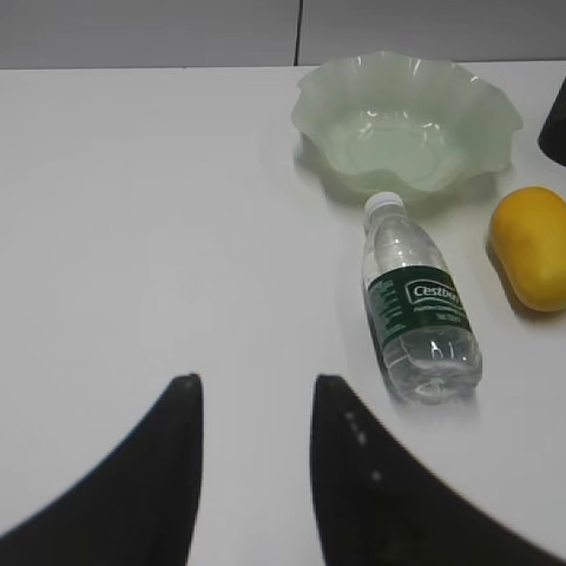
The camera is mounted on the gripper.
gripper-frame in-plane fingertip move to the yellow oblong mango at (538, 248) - Right: 211 millimeters and down: 68 millimeters.
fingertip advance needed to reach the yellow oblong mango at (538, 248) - 305 millimeters.
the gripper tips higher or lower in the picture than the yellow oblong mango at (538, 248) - Lower.
